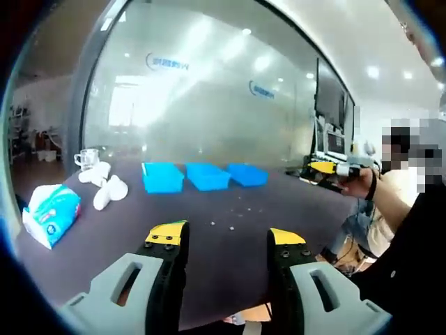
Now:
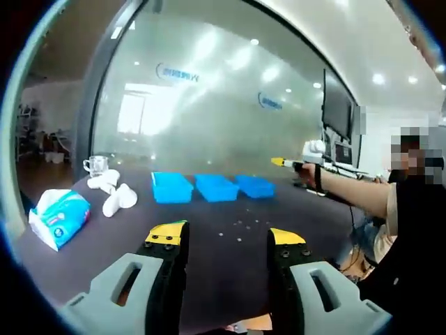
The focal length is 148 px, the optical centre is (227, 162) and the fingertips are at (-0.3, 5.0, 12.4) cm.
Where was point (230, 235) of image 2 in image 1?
[222, 224]
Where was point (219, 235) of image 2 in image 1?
[210, 224]
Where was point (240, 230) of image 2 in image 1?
[232, 219]
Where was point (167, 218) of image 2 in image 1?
[160, 210]
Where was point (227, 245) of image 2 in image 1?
[221, 236]
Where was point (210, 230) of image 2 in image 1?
[202, 220]
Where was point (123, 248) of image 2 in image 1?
[117, 242]
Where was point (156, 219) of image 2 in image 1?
[148, 211]
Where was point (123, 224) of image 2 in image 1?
[115, 217]
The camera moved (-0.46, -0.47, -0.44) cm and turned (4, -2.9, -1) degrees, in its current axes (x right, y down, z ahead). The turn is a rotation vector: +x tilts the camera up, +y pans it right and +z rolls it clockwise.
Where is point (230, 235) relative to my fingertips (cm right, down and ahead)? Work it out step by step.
In image 1: (222, 224)
Lens distortion: small
With the camera's turn undone = (222, 224) rotated by (-4, 2.9, 1) degrees = (228, 236)
Disparity in x = 228 − 230 = -2 px, too small to triangulate
Depth by eye ≈ 30.0 cm
Right of the camera ≈ 0.8 cm
Down from the camera ≈ 16.1 cm
From the fingertips = (right, down, depth) − fingertips = (0.8, 16.1, 30.0) − (-0.3, 5.0, 12.4) = (1.1, 11.1, 17.6) cm
Between the fingers? no
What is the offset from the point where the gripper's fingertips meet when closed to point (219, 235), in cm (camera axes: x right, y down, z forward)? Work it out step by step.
In image 1: (210, 224)
Lens distortion: small
With the camera's turn undone = (210, 224) rotated by (-4, 2.9, 1) degrees = (216, 236)
Disparity in x = 216 − 219 = -3 px, too small to triangulate
Depth by eye ≈ 29.4 cm
Right of the camera ≈ -1.7 cm
Down from the camera ≈ 15.8 cm
From the fingertips = (right, down, depth) − fingertips = (-1.7, 15.8, 29.4) − (-0.3, 5.0, 12.4) = (-1.4, 10.8, 17.0) cm
Between the fingers? no
